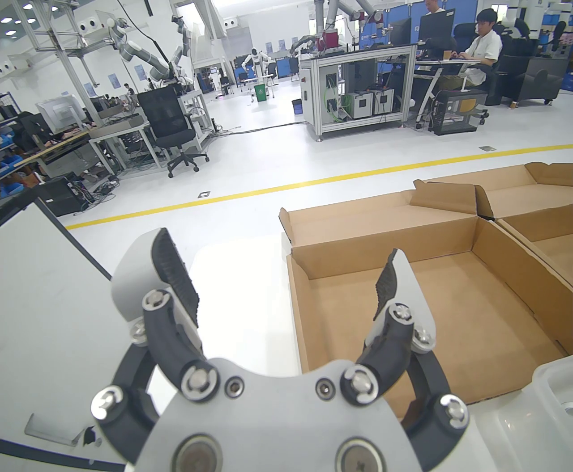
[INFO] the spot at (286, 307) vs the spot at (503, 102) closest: spot at (286, 307)
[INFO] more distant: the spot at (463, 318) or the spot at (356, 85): spot at (356, 85)
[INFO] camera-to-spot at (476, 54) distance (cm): 235
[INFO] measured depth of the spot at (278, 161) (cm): 262
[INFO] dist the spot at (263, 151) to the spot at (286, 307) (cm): 292
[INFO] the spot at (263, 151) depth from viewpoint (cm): 295
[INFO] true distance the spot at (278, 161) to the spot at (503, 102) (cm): 385
